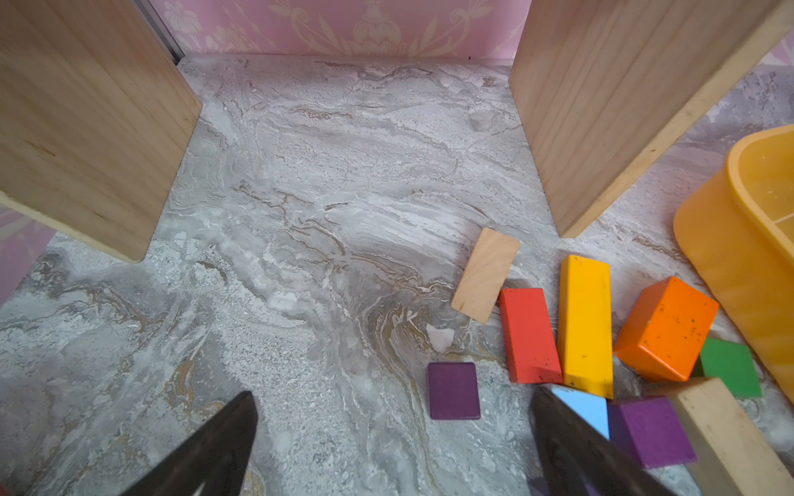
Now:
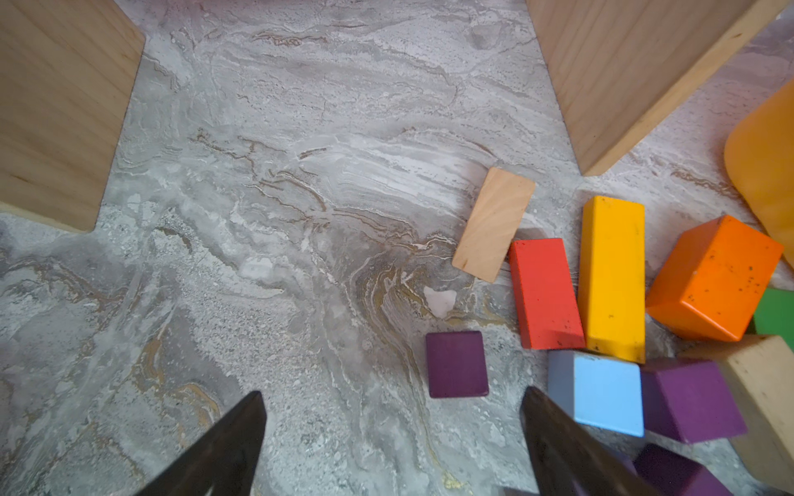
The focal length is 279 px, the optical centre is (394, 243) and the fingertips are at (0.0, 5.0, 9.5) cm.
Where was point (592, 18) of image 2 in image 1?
[561, 119]
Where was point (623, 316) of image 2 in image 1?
[594, 357]
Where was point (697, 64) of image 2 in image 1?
[630, 165]
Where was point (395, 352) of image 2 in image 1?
[400, 381]
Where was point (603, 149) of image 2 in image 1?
[574, 218]
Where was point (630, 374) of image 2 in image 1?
[599, 405]
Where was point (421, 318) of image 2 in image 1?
[424, 352]
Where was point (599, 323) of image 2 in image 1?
[574, 362]
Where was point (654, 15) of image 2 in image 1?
[602, 127]
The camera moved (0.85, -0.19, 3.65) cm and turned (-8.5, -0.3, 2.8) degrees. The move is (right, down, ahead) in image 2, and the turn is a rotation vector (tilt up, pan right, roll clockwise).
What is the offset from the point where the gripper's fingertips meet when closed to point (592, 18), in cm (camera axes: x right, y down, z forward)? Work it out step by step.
In image 1: (561, 119)
Lens distortion: small
With the camera's turn undone = (561, 119) rotated by (8.5, 0.3, -2.8) degrees = (570, 56)
Disparity in y = 56 - 18 = 38 px
Pixels from centre = 56 - 243 = -187 px
Depth = (focal length * move down - pixels from centre * move ahead) / disparity = (279 * (-0.19) - (-187) * 3.65) / 38 = (-53.01 - (-682.55)) / 38 = 629.54 / 38 = 16.6 cm
Right of the camera ~ 11.9 cm
Down from the camera ~ -12.6 cm
Offset = (right, down, depth) - fingertips = (11.9, -12.6, 16.6) - (0.0, 5.0, 9.5) = (11.9, -17.6, 7.1) cm
Between the fingers? no
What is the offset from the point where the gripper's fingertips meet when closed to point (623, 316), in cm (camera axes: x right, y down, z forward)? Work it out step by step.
In image 1: (594, 357)
Lens distortion: small
With the camera's turn undone = (594, 357) rotated by (8.5, 0.3, -2.8) degrees = (591, 302)
Disparity in x = 591 - 623 = -32 px
Pixels from centre = 591 - 394 = 197 px
Depth = (focal length * move right - pixels from centre * move ahead) / disparity = (279 * 0.85 - 197 * 3.65) / (-32) = (237.15 - 719.05) / (-32) = -481.9 / (-32) = 15.1 cm
Right of the camera ~ 12.4 cm
Down from the camera ~ 3.7 cm
Offset = (right, down, depth) - fingertips = (12.4, 3.7, 15.1) - (0.0, 5.0, 9.5) = (12.4, -1.3, 5.6) cm
Between the fingers? no
